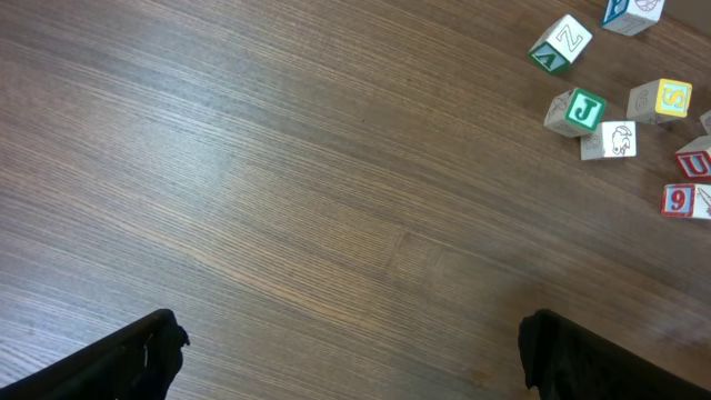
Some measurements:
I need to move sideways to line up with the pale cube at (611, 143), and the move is 220 mm right.
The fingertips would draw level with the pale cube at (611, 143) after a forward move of 228 mm.
